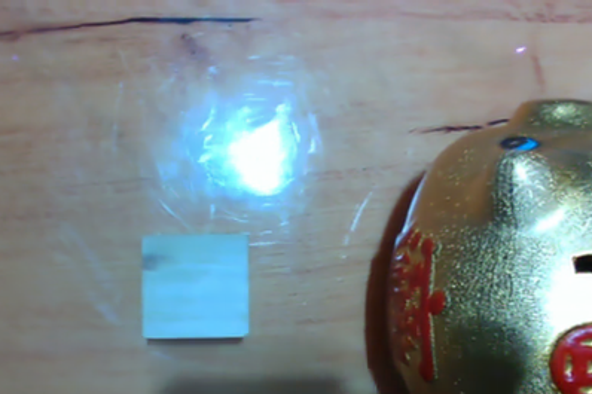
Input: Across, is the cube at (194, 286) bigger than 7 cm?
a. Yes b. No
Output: b.
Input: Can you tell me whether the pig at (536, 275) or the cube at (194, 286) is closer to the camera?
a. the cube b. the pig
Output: b.
